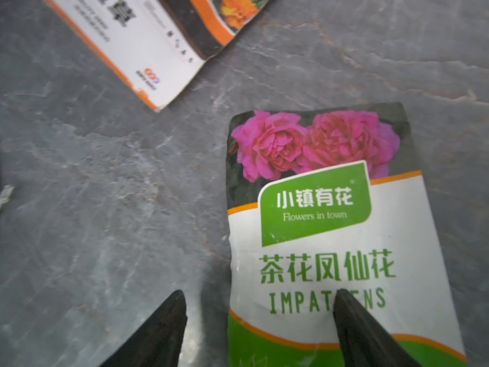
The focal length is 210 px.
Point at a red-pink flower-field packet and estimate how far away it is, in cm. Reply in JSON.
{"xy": [331, 224], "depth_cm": 10.3}
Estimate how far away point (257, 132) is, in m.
0.117
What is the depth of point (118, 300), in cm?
11.2
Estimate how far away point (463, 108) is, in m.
0.116
